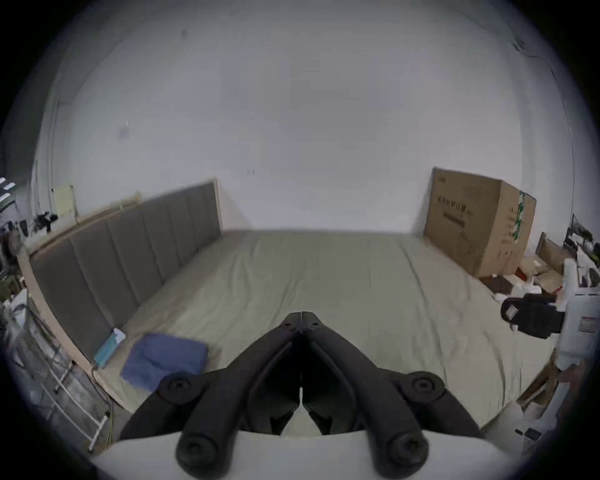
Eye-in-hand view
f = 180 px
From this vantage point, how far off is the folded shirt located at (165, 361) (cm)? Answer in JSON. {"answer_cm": 31.5}
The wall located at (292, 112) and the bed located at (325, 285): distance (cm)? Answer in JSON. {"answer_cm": 100.4}
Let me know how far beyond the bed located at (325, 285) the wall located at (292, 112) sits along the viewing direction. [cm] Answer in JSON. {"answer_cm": 25.4}
